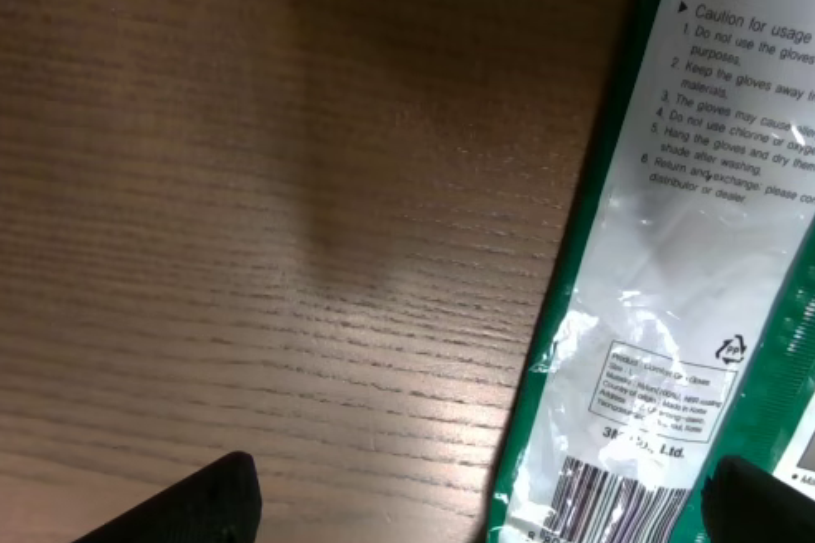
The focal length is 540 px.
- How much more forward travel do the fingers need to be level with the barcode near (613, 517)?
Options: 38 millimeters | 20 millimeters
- 38 millimeters
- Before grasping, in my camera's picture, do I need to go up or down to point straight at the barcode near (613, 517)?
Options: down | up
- down
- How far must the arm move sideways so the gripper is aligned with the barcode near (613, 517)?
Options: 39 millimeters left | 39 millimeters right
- 39 millimeters right
